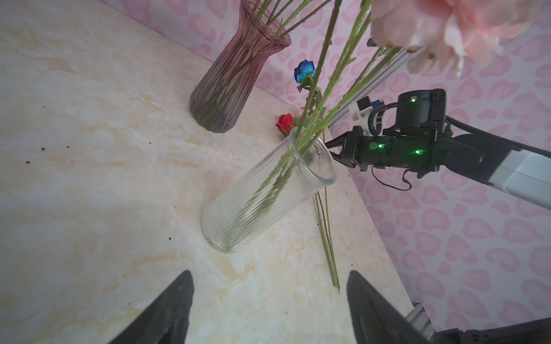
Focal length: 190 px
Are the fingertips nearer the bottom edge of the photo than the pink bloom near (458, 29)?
yes
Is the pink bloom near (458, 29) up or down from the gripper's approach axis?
up
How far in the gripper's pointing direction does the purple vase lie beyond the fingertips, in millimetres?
317 mm
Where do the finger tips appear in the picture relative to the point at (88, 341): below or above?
above
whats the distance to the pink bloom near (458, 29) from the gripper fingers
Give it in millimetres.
142 mm
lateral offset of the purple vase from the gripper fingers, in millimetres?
left: 82 mm
